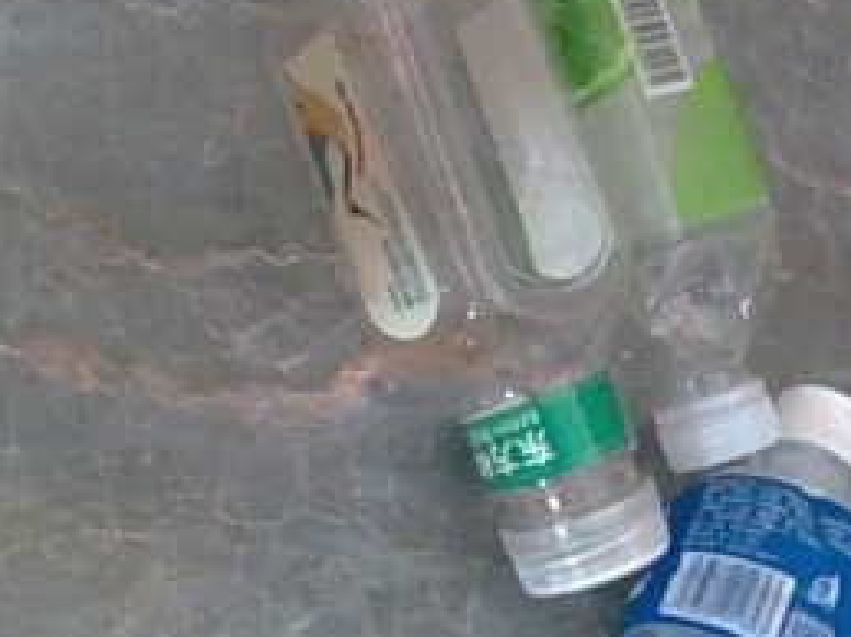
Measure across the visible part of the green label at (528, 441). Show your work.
True size: about 3.8 cm
Endpoints: (475, 460), (621, 410)
Apparent size = sqrt((621 - 475)^2 + (460 - 410)^2) = 154 px
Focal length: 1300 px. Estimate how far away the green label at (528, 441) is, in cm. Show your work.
Depth = focal length * true size / apparent size = 1300 * 3.8 / 154 = 32.1 cm
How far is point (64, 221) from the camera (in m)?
0.309
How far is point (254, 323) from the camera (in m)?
0.328
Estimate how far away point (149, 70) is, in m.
0.330
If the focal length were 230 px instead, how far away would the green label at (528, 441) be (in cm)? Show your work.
Depth = focal length * true size / apparent size = 230 * 3.8 / 154 = 5.7 cm
